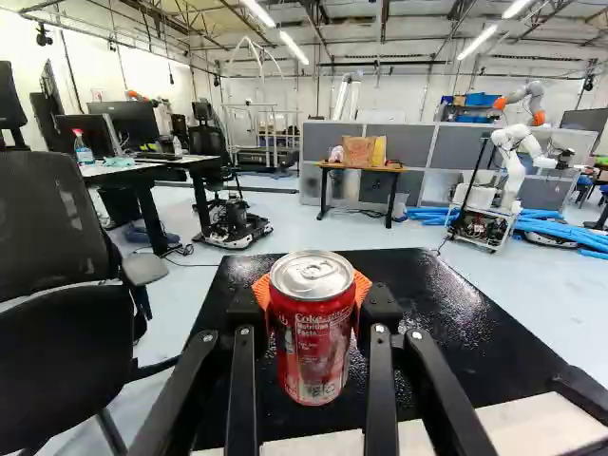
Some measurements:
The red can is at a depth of 6 inches.
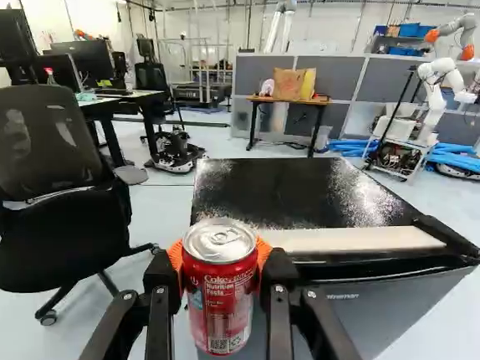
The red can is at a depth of 6 inches.
